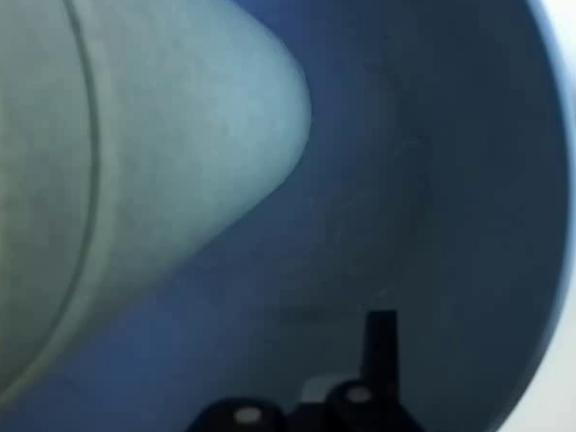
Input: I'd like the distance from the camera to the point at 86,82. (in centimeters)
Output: 8.1 centimeters or so.
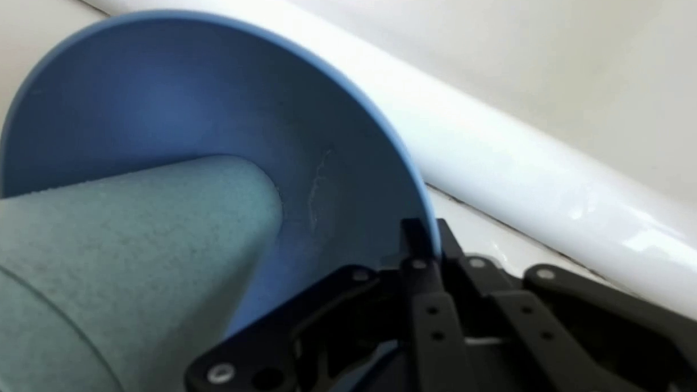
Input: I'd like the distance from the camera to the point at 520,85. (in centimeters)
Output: 35.8 centimeters or so.
